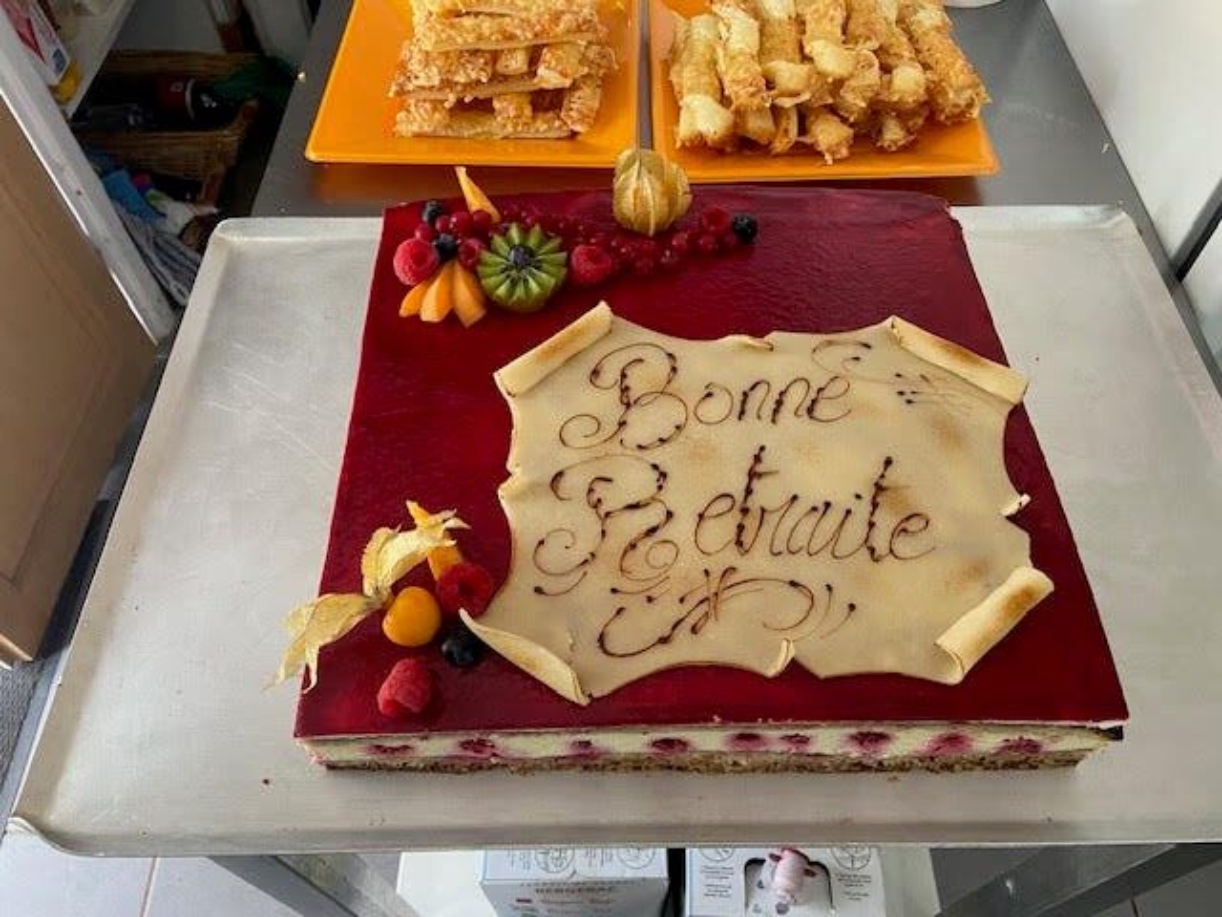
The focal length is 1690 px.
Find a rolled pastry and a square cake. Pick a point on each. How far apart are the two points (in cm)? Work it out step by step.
Rolled pastry: at (860, 88), depth ≈ 116.2 cm
Square cake: at (726, 514), depth ≈ 89.9 cm
Offset in the image plane ≈ 30.5 cm
Depth offset = 116.2 - 89.9 = 26.3 cm
Distance = √(offset in the image plane² + depth offset²) = √(30.5² + 26.3²) = 40.3 cm
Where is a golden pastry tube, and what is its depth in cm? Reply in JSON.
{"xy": [699, 85], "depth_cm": 118.8}
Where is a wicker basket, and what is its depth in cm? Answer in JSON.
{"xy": [176, 142], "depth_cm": 170.6}
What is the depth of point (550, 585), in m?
0.882
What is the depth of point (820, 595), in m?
0.875
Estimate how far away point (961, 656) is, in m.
0.852
